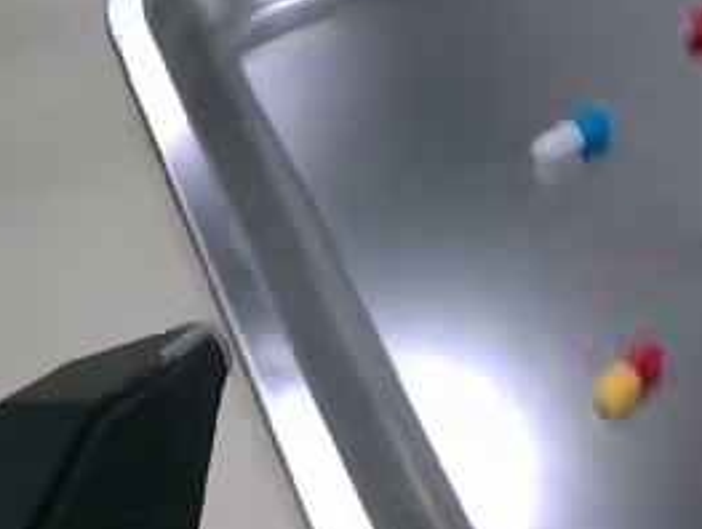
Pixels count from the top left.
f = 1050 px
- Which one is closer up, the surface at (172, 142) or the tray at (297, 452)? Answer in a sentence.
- The tray at (297, 452) is closest.
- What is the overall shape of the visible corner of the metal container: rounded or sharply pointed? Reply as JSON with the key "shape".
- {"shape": "rounded"}
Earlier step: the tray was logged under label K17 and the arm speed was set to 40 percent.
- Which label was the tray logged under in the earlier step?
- Label K17
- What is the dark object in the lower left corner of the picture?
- It looks like a black gripper finger with a worn tip.
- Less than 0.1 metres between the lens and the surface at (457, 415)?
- no
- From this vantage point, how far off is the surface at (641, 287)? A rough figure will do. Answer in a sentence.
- The surface at (641, 287) sits about 0.24 metres away.
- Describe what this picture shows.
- A shiny metal tray on a pale surface holds a few small, blurry, colourful items, with a black gripper finger beside its rim.
